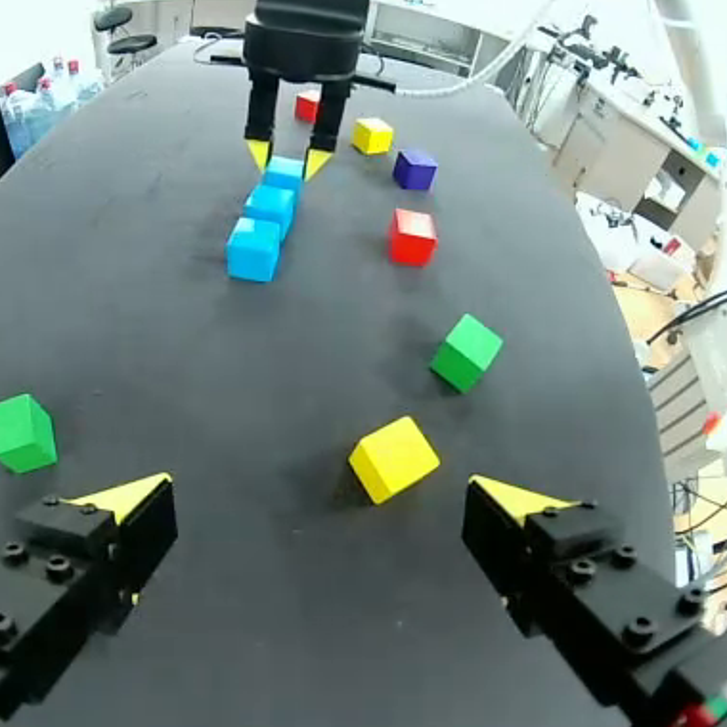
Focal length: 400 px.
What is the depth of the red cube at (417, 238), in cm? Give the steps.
Real size: about 3.6 cm
Endpoints: (388, 234), (436, 242)
Size in pixels = sqrt((436 - 388)^2 + (242 - 234)^2) = 49 px
Distance from the camera = focal length * real size / size in pixels = 400 * 3.6 / 49 = 29.4 cm
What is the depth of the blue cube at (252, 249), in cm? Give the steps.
Real size: about 4.0 cm
Endpoints: (248, 278), (258, 221)
Size in pixels = sqrt((258 - 248)^2 + (278 - 221)^2) = 58 px
Distance from the camera = focal length * real size / size in pixels = 400 * 4.0 / 58 = 27.6 cm
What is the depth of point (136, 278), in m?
0.266
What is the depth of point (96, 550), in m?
0.062
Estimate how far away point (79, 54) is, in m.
1.859
